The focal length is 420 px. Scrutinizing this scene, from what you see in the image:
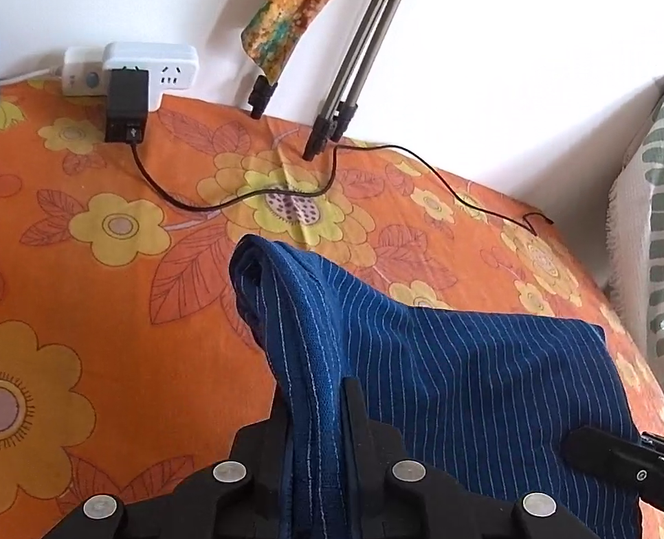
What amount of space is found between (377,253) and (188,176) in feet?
0.59

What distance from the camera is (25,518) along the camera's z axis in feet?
0.41

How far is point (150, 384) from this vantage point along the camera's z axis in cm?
20.4

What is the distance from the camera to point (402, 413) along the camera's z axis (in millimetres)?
148

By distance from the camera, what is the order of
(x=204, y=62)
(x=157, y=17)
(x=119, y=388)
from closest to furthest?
1. (x=119, y=388)
2. (x=157, y=17)
3. (x=204, y=62)

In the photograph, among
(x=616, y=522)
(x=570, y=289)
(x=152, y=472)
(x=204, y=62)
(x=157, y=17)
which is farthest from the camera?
(x=570, y=289)

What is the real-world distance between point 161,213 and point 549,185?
27.64 inches

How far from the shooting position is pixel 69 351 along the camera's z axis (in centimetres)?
19.3

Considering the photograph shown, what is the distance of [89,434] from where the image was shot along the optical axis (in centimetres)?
16.9

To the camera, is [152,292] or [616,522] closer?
[616,522]

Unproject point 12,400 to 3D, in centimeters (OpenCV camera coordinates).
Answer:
(-15.9, 6.4, 15.8)

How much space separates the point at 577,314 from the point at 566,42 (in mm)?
404

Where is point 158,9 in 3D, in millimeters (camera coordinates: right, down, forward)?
(-179, -275, 356)

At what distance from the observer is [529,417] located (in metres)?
0.15

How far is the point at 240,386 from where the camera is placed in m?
0.23

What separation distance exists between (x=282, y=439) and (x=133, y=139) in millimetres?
310

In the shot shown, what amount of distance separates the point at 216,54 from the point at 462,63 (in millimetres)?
318

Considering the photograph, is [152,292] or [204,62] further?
[204,62]

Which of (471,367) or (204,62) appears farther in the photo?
(204,62)

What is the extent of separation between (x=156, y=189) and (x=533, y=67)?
1.783ft

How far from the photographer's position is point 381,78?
494 mm

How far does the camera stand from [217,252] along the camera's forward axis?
29.4 centimetres

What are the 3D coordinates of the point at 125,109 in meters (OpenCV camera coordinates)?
(-0.172, -0.136, 0.307)
